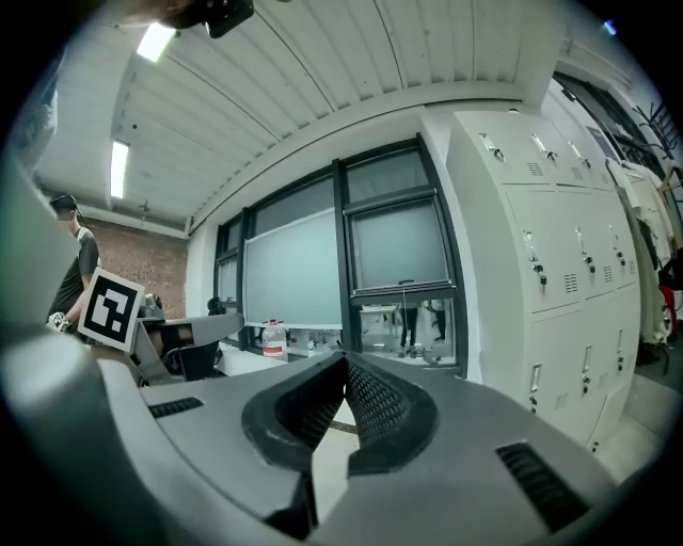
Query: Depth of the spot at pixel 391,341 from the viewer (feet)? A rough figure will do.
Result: Approx. 4 feet.
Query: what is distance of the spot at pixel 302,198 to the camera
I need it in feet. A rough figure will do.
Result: Approx. 6 feet.
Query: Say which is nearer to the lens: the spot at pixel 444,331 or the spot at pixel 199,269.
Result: The spot at pixel 444,331.
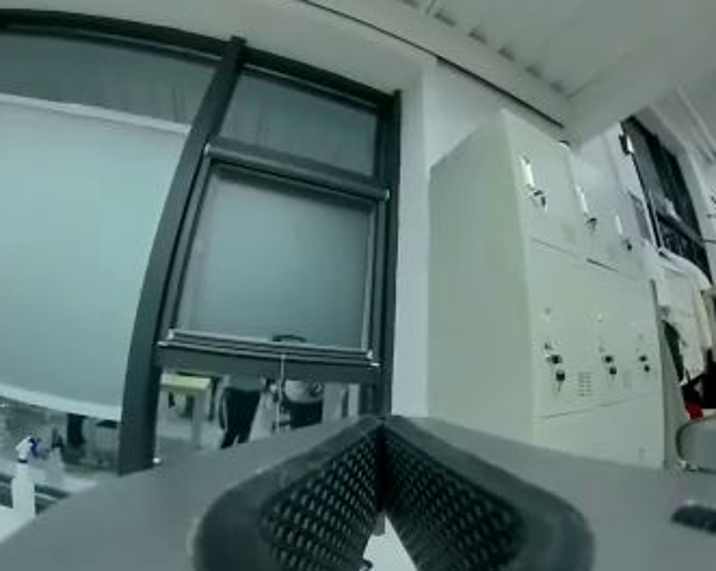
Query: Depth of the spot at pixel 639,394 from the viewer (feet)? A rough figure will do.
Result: Approx. 3 feet.
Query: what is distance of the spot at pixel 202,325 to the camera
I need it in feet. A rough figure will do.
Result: Approx. 4 feet.
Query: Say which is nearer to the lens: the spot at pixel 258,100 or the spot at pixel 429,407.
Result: The spot at pixel 429,407.
